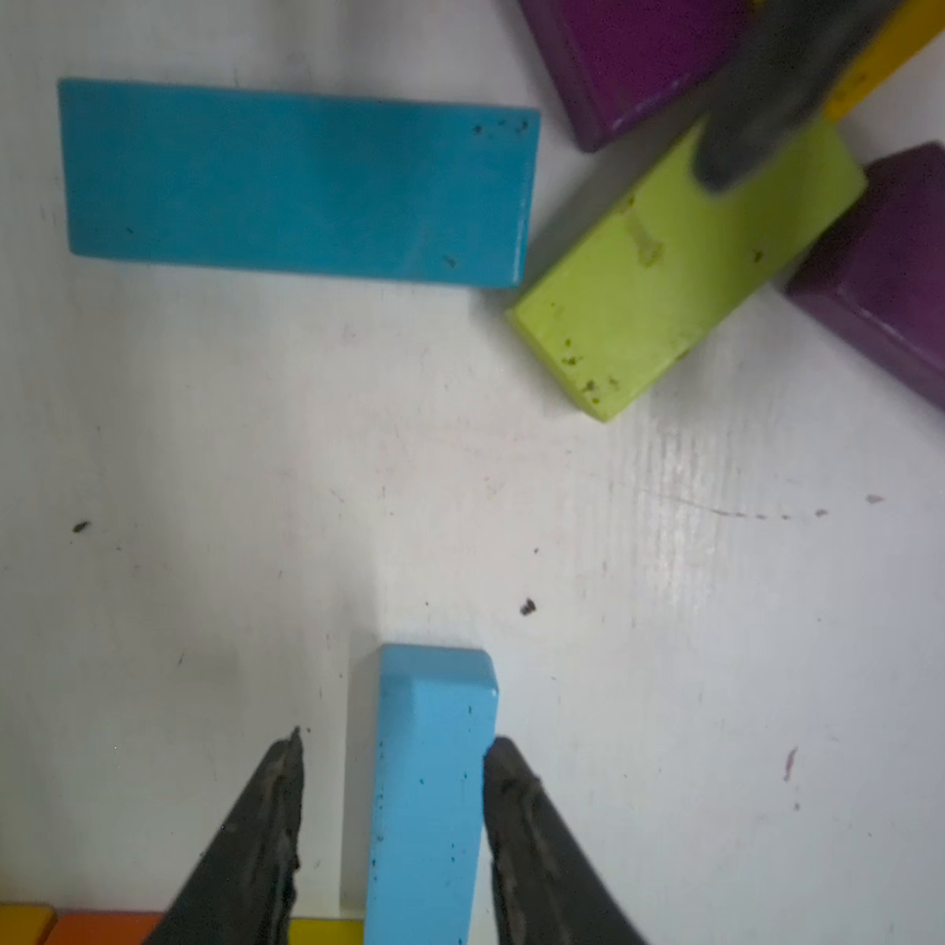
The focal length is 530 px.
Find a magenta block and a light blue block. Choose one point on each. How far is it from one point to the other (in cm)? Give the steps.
Magenta block: pixel (941, 277), depth ≈ 10.0 cm
Light blue block: pixel (232, 179), depth ≈ 10.2 cm
Gap in the image plane ≈ 13.5 cm
Depth gap = 10.2 − 10.0 = 0.2 cm
Total distance = √(gap in the image plane² + depth gap²) = √(13.5² + 0.2²) = 13.5 cm
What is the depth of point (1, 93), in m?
0.111
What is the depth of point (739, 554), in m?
0.128
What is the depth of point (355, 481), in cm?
12.8
